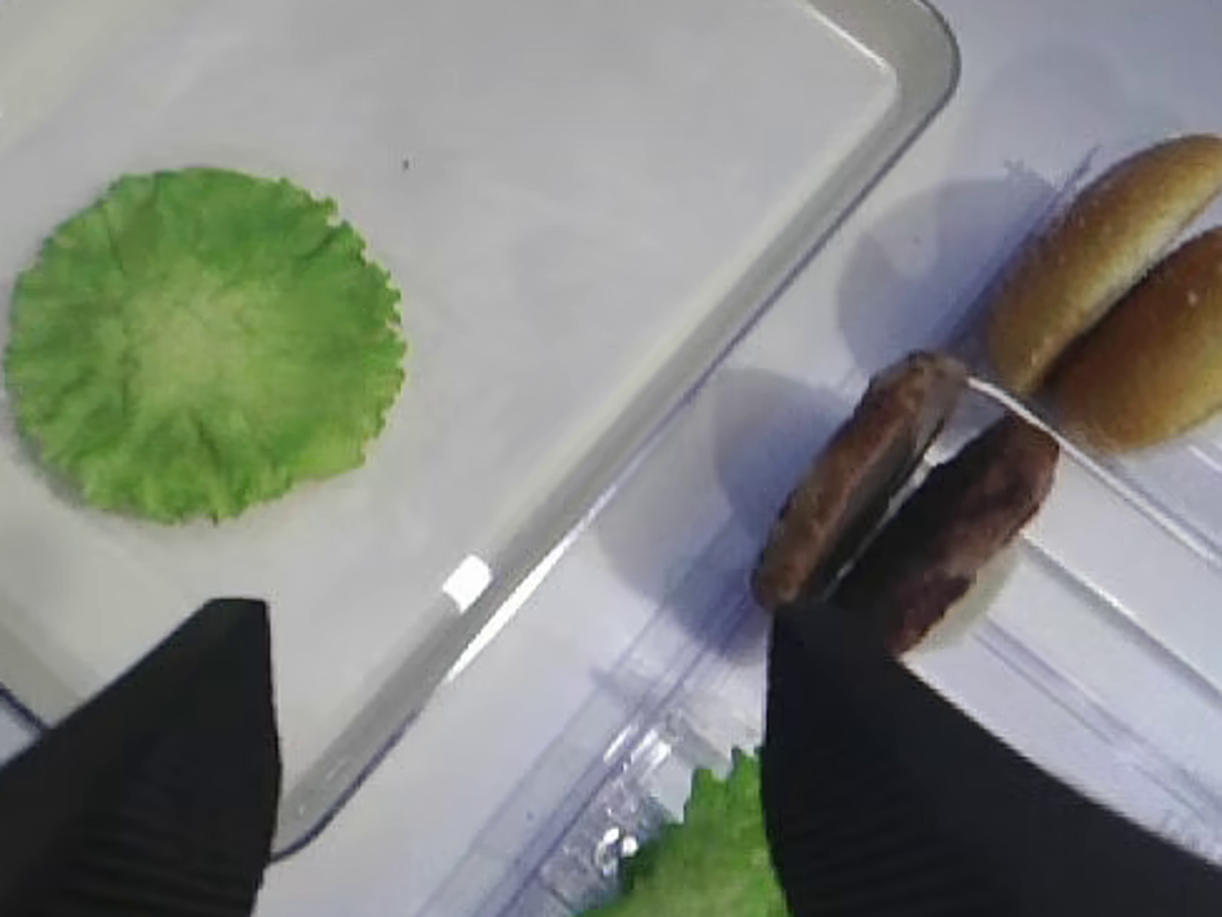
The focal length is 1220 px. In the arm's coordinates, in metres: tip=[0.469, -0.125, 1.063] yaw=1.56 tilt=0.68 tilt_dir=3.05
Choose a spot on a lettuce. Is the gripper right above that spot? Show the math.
Lettuce: pixel (204, 349)
Spot straight below the gripper: (465, 745)
Error right in the picture: about -0.081 m
Error up in the picture: about 0.113 m
Picture right, in the arm's axes = (cos(yaw), sin(yaw)) = (cos(1.56), sin(1.56)) = (0.011, 1.000)
Picture up, in the arm's axes = (-sin(yaw), cos(yaw)) = (-1.000, 0.011)
Move = error right * picture right + error up * picture up = -0.081 * (0.011, 1.000) + 0.113 * (-1.000, 0.011) = (-0.114, -0.080) m
New position = tip + move = (0.469, -0.125) + (-0.114, -0.080) = (0.355, -0.205) m
Distance to move = sqrt((-0.114)^2 + (-0.080)^2) = 0.139 m
Lined up (within 0.02 m)? 0.139 >= 0.02, so no
